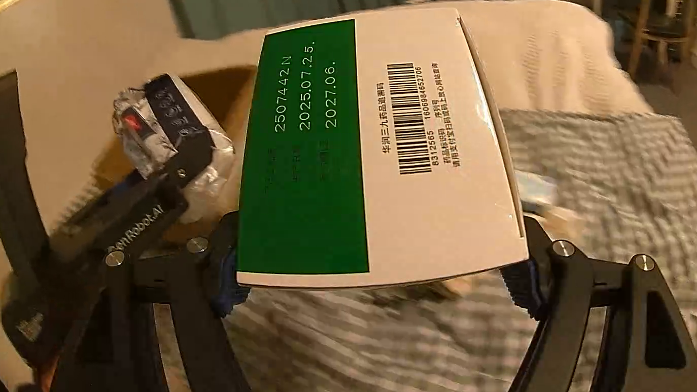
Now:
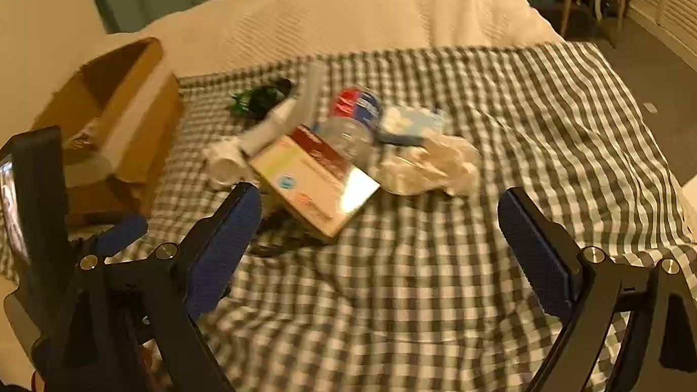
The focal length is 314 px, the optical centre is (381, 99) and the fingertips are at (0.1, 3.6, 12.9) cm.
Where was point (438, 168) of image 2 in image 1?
[554, 236]
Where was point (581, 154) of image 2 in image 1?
[660, 227]
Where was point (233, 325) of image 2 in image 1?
[356, 370]
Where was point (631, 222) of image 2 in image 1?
[692, 290]
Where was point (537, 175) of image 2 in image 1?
[626, 245]
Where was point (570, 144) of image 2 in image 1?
[652, 217]
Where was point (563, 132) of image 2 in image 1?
[647, 205]
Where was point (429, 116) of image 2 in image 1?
[540, 183]
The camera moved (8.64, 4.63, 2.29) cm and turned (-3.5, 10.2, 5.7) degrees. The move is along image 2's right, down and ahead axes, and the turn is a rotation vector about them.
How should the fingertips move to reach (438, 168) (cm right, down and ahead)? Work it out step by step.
Match in image 1: (554, 236)
Lens distortion: too large to triangulate
Depth by eye ≈ 27.8 cm
Right of the camera ≈ 5.2 cm
Down from the camera ≈ 6.2 cm
From the fingertips = (right, down, depth) − fingertips = (5.2, 6.2, 27.8) − (0.1, 3.6, 12.9) = (5.1, 2.6, 14.9) cm
Between the fingers? no
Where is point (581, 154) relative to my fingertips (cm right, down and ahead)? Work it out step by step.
Match in image 1: (660, 227)
Lens distortion: too large to triangulate
Depth by eye ≈ 26.5 cm
Right of the camera ≈ 20.1 cm
Down from the camera ≈ 5.5 cm
From the fingertips = (right, down, depth) − fingertips = (20.1, 5.5, 26.5) − (0.1, 3.6, 12.9) = (20.0, 1.9, 13.6) cm
Between the fingers? no
